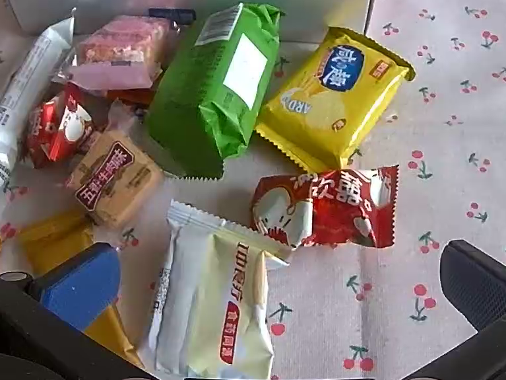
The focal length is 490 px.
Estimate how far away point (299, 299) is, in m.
0.219
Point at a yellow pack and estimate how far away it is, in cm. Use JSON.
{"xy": [334, 100], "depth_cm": 26.1}
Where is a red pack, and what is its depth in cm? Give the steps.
Location: (326, 209)
Edge pixels: (251, 207), (395, 207)
Span in the image = 395 − 251 = 144 px
Actual span ≈ 6.8 cm
Distance from the camera = focal length × actual span ÷ span in the image = 490 × 6.8 ÷ 144 = 23.1 cm
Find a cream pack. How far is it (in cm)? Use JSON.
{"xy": [214, 304], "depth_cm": 20.1}
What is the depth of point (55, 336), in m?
0.064
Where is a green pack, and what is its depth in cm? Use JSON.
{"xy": [218, 86], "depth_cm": 23.1}
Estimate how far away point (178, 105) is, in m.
0.230
